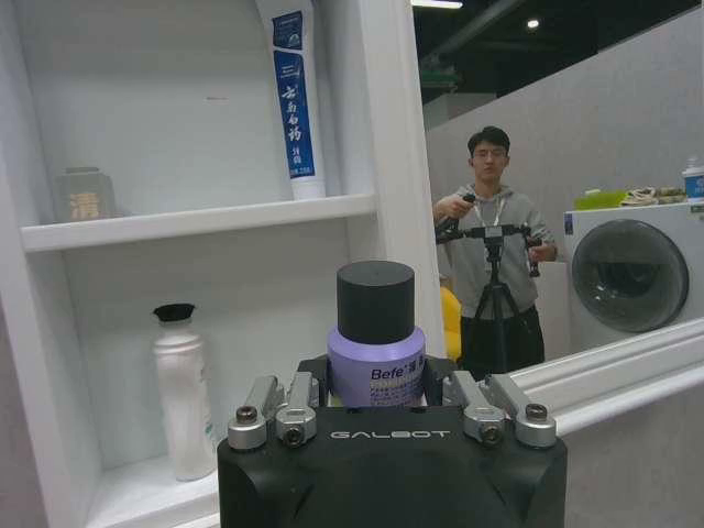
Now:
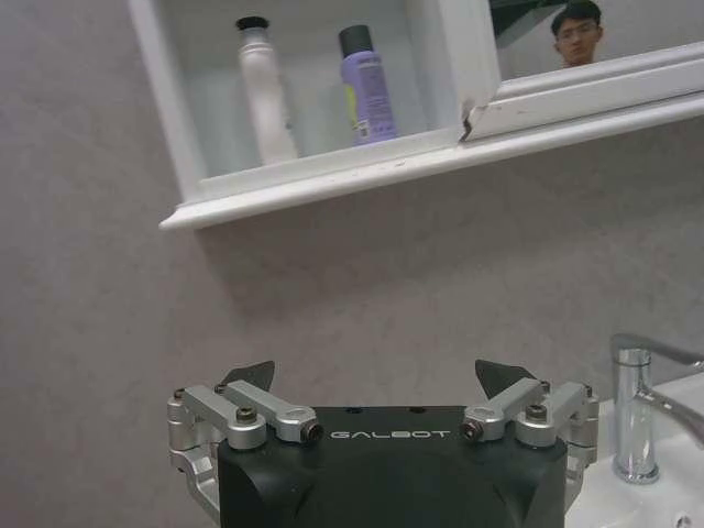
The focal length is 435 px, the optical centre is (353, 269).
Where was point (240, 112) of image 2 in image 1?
[148, 380]
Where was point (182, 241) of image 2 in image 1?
out of view
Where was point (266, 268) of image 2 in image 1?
out of view
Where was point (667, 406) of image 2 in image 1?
out of view
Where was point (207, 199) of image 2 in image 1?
out of view
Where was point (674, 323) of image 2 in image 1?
out of view
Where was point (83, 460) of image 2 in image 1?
out of view
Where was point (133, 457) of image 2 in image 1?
out of view
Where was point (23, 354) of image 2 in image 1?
out of view
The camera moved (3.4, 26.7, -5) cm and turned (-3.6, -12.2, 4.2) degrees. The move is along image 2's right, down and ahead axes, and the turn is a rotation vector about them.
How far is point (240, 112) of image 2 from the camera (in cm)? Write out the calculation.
Match in image 1: (148, 380)
Lens distortion: small
Without the rotation = (148, 380) rotated by (3.6, 12.2, -4.2) degrees = (261, 355)
Shift in y = 355 - 112 = 243 px
Pixels from centre = 355 - 269 = 86 px
Depth = (focal length * move down - pixels from centre * move ahead) / shift = (435 * 26.7 - 86 * (-5)) / 243 = (11614.5 - (-430)) / 243 = 12044.5 / 243 = 49.6 cm
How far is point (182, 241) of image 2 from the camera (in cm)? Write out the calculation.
Match in image 1: out of view, so can't triangulate
Depth: about 50.5 cm
